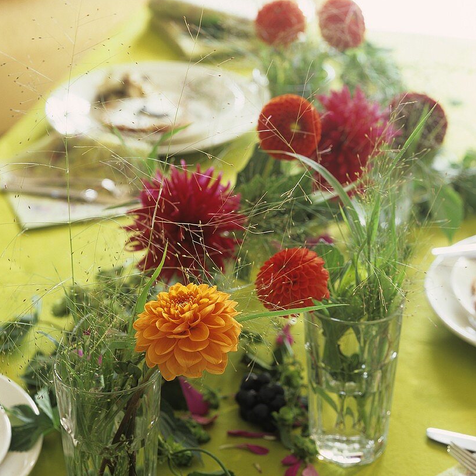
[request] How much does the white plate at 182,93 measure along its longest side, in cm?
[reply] approx. 28.8 cm
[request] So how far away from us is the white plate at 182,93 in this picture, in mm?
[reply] approx. 1477 mm
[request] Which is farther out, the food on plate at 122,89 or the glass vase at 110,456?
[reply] the food on plate
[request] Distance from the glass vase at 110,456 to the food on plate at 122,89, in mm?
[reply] approx. 786 mm
